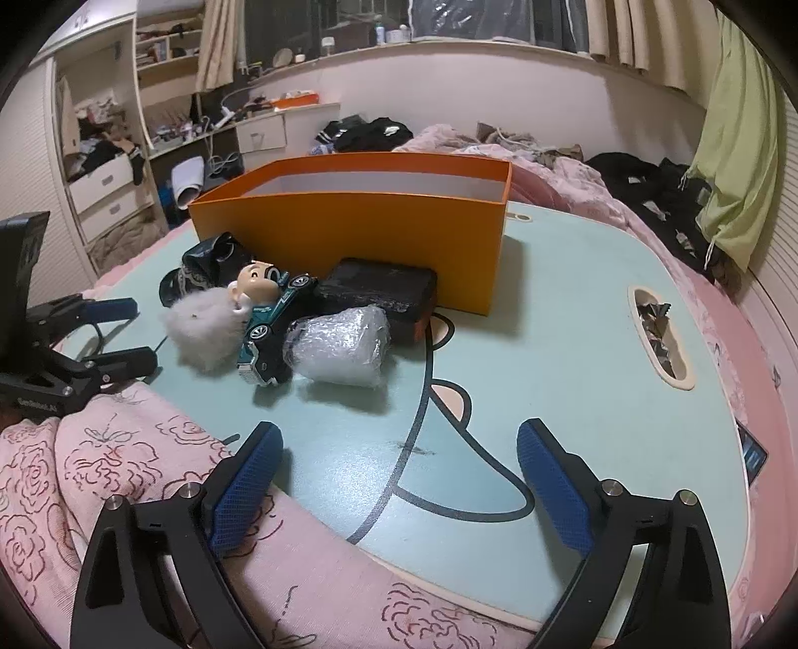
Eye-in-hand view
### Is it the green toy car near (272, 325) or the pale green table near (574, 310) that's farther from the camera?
The pale green table, by depth.

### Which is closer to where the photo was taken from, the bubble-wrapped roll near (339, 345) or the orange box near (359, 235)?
The bubble-wrapped roll sits closer.

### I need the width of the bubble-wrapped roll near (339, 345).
Close to 3.8 cm.

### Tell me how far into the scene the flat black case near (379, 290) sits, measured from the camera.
About 17.3 cm from the camera.

